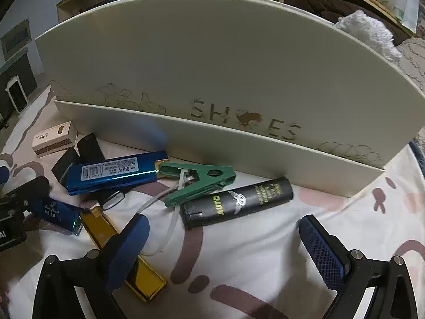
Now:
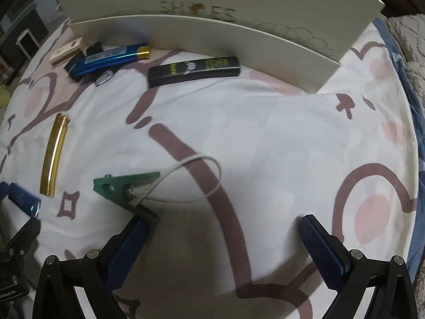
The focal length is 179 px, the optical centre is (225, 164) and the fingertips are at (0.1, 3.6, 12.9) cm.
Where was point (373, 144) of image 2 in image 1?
[400, 225]
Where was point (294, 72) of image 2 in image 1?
[341, 187]
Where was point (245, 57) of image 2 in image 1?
[296, 176]
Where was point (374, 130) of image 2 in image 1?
[399, 211]
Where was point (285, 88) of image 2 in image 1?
[333, 204]
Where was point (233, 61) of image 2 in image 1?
[286, 185]
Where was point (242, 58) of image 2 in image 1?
[293, 177]
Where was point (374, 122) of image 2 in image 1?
[400, 204]
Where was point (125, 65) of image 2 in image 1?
[140, 186]
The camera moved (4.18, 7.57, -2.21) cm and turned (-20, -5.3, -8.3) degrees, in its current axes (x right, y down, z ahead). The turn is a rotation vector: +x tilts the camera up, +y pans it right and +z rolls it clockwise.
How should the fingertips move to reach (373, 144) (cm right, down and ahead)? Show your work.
Match in image 1: (400, 225)
Lens distortion: too large to triangulate
Estimated depth ≈ 13.9 cm
Right of the camera ≈ 15.5 cm
Down from the camera ≈ -2.1 cm
Offset = (right, down, depth) - fingertips = (15.5, -2.1, 13.9) - (0.1, 3.6, 12.9) = (15.4, -5.7, 1.0) cm
Between the fingers? no
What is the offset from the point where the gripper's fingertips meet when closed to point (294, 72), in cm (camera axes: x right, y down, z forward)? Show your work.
Match in image 1: (341, 187)
Lens distortion: too large to triangulate
Estimated depth ≈ 13.6 cm
Right of the camera ≈ 6.2 cm
Down from the camera ≈ -8.2 cm
Offset = (right, down, depth) - fingertips = (6.2, -8.2, 13.6) - (0.1, 3.6, 12.9) = (6.1, -11.8, 0.7) cm
Between the fingers? no
